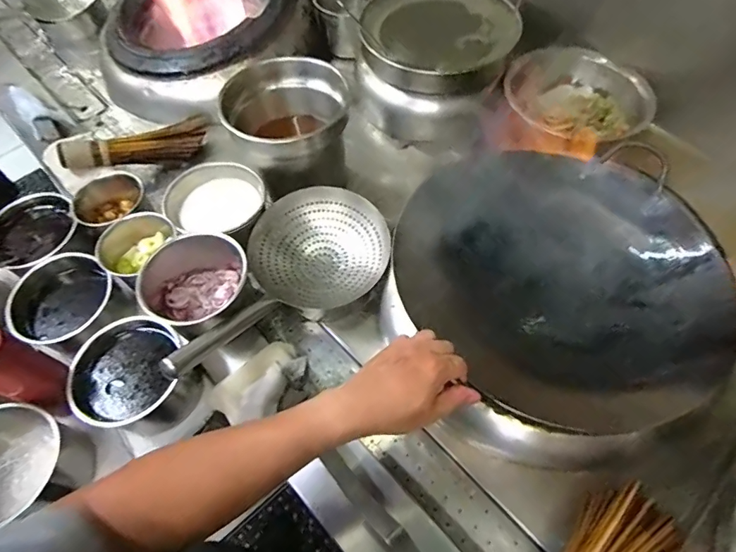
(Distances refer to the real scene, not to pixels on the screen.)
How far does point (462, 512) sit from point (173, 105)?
1.060 m

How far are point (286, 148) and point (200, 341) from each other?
36.6 cm

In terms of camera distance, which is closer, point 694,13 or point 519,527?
point 519,527

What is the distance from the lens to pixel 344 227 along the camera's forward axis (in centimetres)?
83.5

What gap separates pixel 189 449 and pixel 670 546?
1.920ft

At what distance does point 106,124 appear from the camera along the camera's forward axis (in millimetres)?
1121

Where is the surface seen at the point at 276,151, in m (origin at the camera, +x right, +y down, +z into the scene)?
(-0.164, -0.224, 0.795)

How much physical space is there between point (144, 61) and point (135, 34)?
245 mm

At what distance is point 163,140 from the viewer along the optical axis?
988 mm

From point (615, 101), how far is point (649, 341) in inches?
25.36

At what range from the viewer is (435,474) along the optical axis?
65.1 cm

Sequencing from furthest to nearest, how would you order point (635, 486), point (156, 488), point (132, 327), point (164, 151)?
point (164, 151) > point (132, 327) > point (635, 486) > point (156, 488)

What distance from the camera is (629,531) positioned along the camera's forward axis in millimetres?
549

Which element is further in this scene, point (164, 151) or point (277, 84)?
point (164, 151)

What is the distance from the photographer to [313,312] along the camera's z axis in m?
0.784

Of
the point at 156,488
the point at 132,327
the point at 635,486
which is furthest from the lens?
the point at 132,327

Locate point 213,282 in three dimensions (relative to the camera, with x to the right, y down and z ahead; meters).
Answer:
(-0.272, 0.012, 0.779)

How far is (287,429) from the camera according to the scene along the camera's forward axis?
1.296 feet

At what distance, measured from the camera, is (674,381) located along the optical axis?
0.532 meters

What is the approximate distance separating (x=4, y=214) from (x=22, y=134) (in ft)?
1.362

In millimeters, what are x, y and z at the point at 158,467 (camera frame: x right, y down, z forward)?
(-175, 160, 370)

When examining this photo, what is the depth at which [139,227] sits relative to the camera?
82.7 centimetres

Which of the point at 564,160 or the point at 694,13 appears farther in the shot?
the point at 694,13
